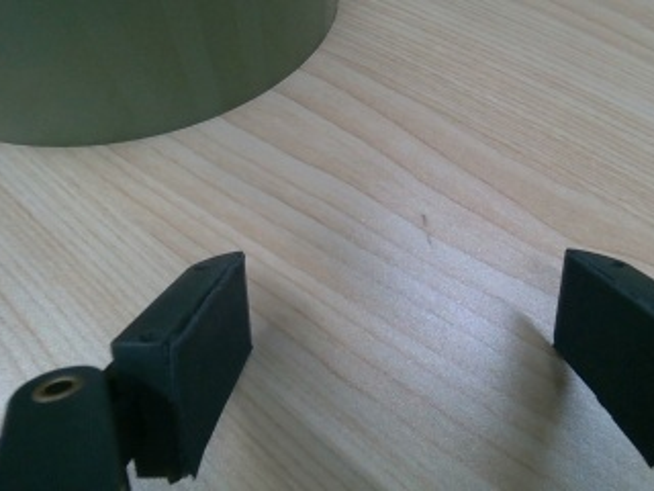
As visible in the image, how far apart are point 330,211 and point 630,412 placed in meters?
0.083

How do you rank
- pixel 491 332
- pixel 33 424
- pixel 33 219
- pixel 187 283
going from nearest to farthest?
pixel 33 424 < pixel 187 283 < pixel 491 332 < pixel 33 219

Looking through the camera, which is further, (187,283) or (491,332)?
(491,332)

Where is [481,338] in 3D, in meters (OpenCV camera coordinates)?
(0.037, 0.022, 0.104)

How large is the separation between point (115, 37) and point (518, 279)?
0.107 meters

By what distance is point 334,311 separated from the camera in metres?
0.109

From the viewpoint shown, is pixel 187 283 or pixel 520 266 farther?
pixel 520 266

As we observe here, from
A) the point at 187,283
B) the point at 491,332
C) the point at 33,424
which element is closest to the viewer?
the point at 33,424

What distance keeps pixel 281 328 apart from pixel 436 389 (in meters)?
0.039

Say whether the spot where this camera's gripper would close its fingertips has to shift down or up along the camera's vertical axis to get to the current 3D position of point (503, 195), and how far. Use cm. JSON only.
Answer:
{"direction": "up", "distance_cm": 2.1}

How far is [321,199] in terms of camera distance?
0.414ft

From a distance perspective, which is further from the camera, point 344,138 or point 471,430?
point 344,138

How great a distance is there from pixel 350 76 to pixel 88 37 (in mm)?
81

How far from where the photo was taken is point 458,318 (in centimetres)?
10.7

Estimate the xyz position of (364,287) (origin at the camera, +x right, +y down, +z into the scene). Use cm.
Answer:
(1.0, 1.1, 11.2)

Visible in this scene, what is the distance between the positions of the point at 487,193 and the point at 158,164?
0.096 metres

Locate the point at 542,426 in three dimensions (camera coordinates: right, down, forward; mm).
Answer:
(47, 40, 93)

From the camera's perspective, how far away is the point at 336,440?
94 millimetres

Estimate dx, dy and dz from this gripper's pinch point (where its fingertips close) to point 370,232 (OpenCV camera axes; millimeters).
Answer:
(-7, -10, 9)

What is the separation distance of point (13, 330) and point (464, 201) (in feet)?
0.386

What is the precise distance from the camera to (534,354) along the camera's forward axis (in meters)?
0.101

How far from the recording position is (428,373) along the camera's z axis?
100 millimetres

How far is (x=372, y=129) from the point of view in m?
0.139

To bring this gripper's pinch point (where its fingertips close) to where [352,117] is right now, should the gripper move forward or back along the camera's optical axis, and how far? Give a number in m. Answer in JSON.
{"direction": "forward", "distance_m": 0.031}

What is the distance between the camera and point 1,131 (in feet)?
0.445

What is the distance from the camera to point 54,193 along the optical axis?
0.130m

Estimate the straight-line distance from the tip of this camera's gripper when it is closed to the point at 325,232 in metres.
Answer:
0.024
